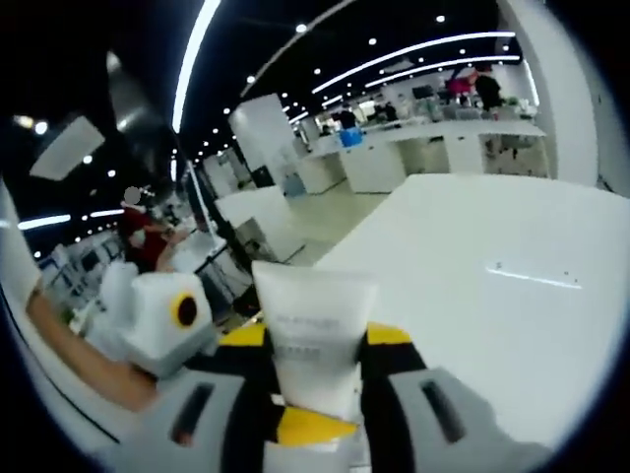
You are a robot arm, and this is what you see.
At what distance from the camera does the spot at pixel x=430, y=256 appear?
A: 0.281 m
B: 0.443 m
B
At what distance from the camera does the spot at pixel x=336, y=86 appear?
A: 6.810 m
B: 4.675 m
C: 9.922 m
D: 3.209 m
B
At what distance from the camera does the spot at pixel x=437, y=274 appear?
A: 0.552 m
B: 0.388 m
B
